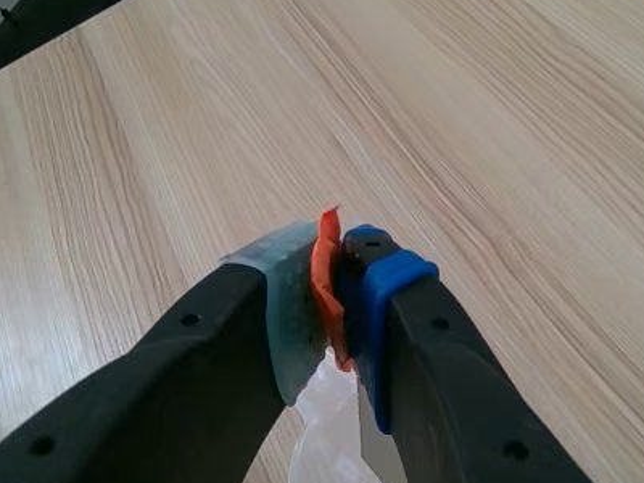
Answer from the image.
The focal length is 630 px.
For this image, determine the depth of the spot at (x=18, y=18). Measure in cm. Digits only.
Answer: 117.1
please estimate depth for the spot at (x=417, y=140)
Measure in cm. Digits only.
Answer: 44.9
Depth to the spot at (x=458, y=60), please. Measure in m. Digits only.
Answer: 0.478
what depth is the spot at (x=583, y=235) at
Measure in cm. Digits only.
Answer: 37.0
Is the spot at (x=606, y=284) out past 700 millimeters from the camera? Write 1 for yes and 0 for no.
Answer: 0
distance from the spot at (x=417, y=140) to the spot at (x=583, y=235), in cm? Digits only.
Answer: 13.9
